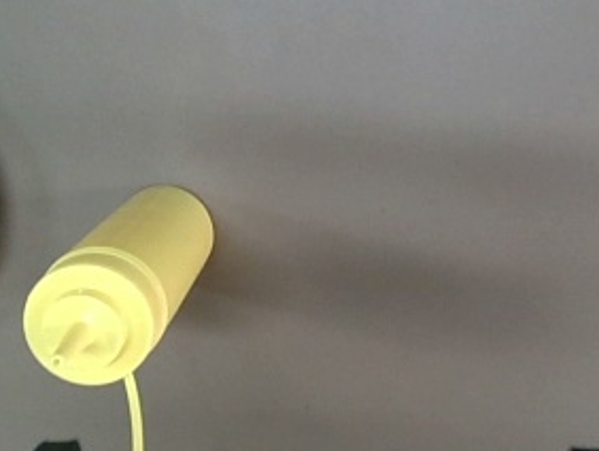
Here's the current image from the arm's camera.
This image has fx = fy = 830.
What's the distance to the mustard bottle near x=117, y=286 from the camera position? Roughly 40.3 centimeters from the viewpoint.
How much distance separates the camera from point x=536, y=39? Roughly 49.9 centimeters from the viewpoint.
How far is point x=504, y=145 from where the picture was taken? 51.9 centimeters from the camera.
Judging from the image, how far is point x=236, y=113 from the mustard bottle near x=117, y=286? Around 17.1 centimeters.
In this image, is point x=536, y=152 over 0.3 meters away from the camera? Yes
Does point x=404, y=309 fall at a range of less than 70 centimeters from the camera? Yes
